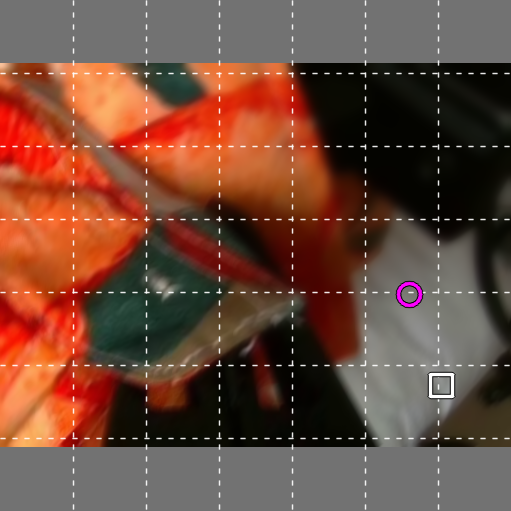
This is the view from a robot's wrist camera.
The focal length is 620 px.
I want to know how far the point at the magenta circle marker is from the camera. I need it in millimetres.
629
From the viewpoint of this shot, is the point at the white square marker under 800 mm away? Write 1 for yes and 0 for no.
1
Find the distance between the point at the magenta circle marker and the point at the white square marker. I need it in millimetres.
92
